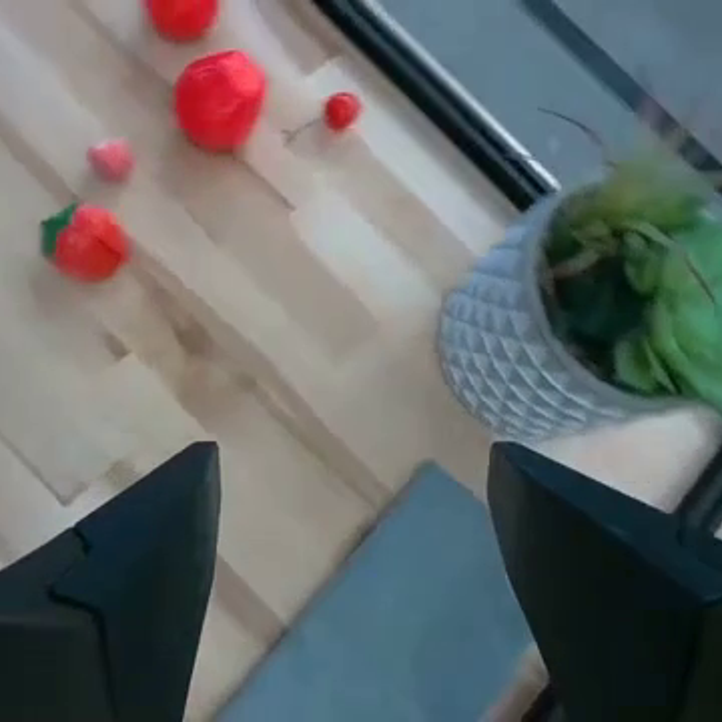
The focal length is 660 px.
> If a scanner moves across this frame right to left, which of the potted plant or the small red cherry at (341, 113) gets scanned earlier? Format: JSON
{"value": "the potted plant"}
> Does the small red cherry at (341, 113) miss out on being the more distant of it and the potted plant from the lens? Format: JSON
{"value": "no"}
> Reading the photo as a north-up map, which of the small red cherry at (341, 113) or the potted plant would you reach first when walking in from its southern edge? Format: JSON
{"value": "the potted plant"}
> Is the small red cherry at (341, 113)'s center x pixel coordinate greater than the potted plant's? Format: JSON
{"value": "no"}
